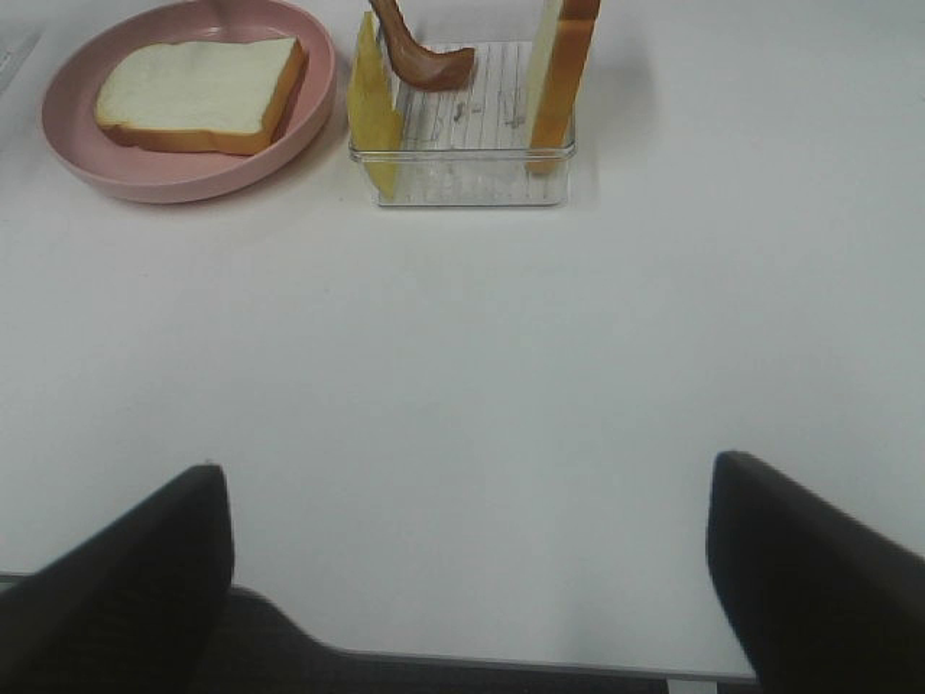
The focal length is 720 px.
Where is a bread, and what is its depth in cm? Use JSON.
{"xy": [194, 94], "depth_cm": 48.9}
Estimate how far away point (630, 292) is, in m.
0.402
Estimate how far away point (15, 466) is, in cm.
37.1
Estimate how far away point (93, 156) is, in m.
0.487
